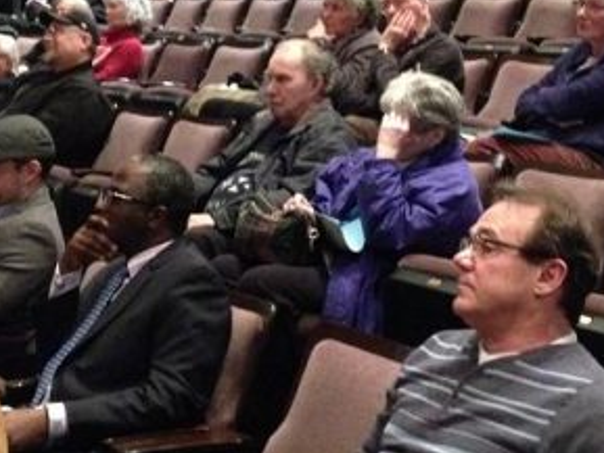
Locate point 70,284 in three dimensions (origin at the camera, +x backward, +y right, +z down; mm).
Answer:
(-2501, -449, 113)

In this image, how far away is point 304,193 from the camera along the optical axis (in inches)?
111

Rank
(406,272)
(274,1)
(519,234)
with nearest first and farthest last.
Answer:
(519,234), (406,272), (274,1)

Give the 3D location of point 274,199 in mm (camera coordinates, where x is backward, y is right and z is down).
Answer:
(-2739, -57, -59)

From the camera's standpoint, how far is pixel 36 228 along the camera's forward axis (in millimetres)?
2570

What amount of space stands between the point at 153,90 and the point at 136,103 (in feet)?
0.47

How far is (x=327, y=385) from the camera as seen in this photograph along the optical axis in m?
1.80

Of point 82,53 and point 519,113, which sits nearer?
point 519,113

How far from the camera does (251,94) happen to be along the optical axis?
12.9 feet

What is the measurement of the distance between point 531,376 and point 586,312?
0.59 m

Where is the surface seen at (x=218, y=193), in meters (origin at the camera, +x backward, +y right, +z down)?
(-2.96, -0.19, -0.08)

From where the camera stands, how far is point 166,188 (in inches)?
89.5

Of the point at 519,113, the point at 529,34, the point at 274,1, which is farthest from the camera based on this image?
the point at 274,1

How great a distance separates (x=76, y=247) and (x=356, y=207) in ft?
1.83

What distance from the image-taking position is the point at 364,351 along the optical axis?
1.77 metres

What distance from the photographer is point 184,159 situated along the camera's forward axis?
3600 mm

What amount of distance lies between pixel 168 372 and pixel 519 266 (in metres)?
0.77

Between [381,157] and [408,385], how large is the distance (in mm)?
1007

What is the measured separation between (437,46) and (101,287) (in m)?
1.56

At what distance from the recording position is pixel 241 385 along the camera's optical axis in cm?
211

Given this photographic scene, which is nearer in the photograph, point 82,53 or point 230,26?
point 82,53

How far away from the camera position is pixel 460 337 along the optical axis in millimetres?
1612
